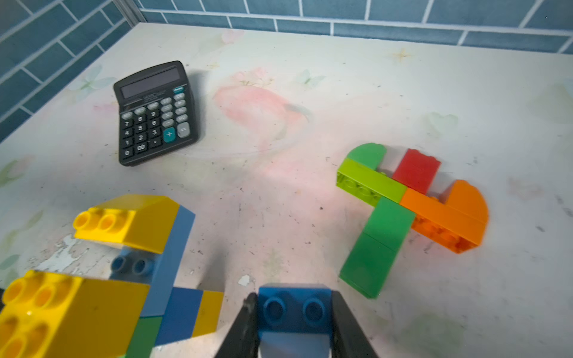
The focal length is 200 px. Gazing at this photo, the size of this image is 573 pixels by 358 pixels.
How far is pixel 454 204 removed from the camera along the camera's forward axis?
0.177 metres

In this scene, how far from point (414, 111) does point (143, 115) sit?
0.403 meters

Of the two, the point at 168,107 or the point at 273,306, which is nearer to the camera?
the point at 273,306

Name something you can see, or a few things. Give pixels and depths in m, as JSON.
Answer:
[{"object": "blue brick", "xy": [295, 310], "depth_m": 0.084}]

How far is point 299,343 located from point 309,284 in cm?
10.4

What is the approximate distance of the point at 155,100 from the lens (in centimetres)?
33.0

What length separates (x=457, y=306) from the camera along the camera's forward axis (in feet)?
0.557

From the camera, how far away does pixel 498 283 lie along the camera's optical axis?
173 mm

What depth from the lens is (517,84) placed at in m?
0.264

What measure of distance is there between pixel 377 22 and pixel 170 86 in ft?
1.232

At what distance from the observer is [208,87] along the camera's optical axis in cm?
36.9

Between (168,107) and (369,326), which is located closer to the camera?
(369,326)

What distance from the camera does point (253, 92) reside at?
1.122 ft

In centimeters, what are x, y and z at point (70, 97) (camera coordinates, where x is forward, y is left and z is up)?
(43.5, 47.3, 17.7)

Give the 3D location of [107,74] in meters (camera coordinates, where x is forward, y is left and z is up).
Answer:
(0.453, 0.409, 0.233)

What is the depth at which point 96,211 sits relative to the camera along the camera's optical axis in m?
0.114

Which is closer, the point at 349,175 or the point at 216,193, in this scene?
the point at 349,175

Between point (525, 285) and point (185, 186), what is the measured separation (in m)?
0.365
